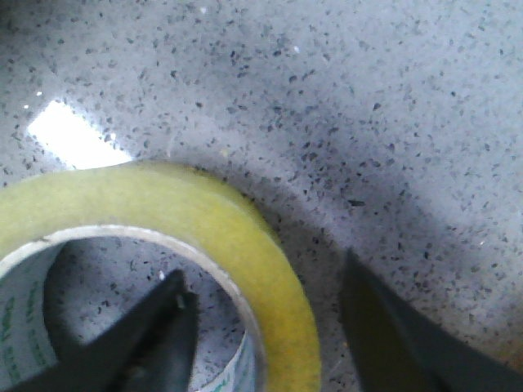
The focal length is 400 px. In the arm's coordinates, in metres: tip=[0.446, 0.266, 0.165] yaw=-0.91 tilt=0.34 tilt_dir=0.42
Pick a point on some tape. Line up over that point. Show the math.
Tape: at (173, 206)
Going straight down, the gripper lands at: (269, 296)
Offset right in the image ≈ -0.025 m
Offset up in the image ≈ 0.028 m
Image right, in the arm's axes = (cos(yaw), sin(yaw)) = (cos(-0.91), sin(-0.91)) = (0.614, -0.790)
Image up, in the arm's axes = (-sin(yaw), cos(yaw)) = (0.790, 0.614)
Move = offset right × image right + offset up × image up = -0.025 × (0.614, -0.790) + 0.028 × (0.790, 0.614) = (0.007, 0.037) m
Target = tip + move = (0.446, 0.266) + (0.007, 0.037) = (0.453, 0.303) m
Length of the move = √(0.007² + 0.037²) = 0.038 m
Lined up to begin with (within 0.02 m)? 0.038 ≥ 0.02, so no
